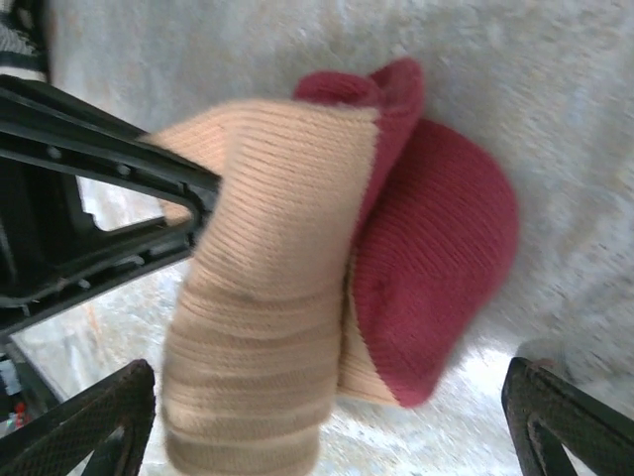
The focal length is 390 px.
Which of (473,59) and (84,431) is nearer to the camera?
(84,431)

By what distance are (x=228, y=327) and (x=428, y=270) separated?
1.87 inches

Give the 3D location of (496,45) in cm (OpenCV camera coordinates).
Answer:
(4.0, -4.4, 8.7)

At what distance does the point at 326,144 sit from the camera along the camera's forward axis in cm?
7.5

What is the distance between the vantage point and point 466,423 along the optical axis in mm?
106

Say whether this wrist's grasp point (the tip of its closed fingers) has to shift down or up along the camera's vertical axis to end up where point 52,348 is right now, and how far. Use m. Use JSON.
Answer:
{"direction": "down", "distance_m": 0.060}

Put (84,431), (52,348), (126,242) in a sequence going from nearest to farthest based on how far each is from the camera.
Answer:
(84,431) < (126,242) < (52,348)

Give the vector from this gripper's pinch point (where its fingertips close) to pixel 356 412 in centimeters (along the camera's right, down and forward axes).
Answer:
(1.0, 2.3, 3.5)

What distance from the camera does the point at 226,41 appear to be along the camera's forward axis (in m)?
0.141

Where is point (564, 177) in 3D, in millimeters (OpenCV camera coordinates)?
(53, -13, 83)

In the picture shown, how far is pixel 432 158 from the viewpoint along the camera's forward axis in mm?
93

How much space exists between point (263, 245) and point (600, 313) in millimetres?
74

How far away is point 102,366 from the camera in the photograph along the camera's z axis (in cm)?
26.5

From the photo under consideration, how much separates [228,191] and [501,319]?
2.86 inches

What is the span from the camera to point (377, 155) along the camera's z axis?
0.080 meters

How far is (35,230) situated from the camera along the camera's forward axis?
0.344ft

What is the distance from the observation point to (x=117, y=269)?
0.353 feet

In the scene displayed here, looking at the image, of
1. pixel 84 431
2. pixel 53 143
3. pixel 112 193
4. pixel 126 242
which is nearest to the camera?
pixel 84 431

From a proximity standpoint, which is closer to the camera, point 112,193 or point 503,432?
point 503,432

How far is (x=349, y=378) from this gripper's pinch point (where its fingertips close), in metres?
0.021

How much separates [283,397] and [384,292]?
0.035 metres

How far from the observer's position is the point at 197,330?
0.081 m

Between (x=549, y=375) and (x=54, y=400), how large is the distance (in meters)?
0.405

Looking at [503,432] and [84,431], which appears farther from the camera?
[503,432]

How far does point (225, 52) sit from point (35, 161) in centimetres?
7.9

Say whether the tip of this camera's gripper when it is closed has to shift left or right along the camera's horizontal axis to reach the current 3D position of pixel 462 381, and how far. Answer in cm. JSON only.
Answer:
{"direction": "right", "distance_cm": 3.6}

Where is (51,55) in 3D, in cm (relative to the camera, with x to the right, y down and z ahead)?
(-16.7, -11.4, 23.7)
